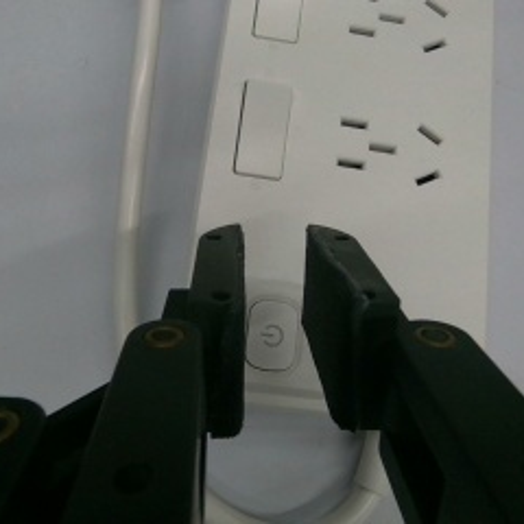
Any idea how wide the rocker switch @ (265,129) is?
14 mm
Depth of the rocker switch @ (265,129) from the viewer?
136 mm
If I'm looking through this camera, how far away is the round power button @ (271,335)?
123 mm
